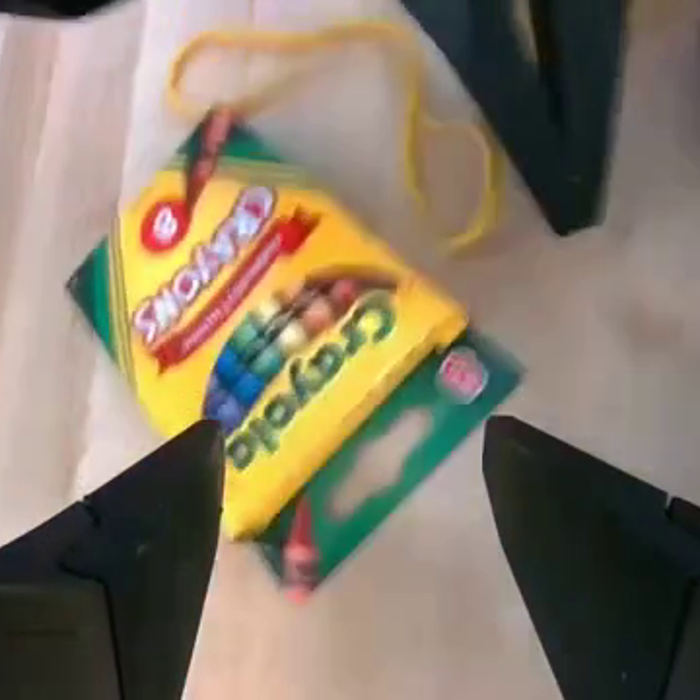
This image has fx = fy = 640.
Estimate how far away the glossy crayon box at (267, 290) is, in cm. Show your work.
Real size ≈ 6.8 cm
Endpoints: (147, 411), (346, 212)
Apparent size = √((346 - 147)² + (411 - 212)²) = 281 px
Distance from the camera = focal length · real size / apparent size = 640 · 6.8 / 281 = 15.5 cm
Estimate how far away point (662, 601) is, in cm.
6.4
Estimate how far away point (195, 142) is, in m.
0.176
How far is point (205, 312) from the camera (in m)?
0.157
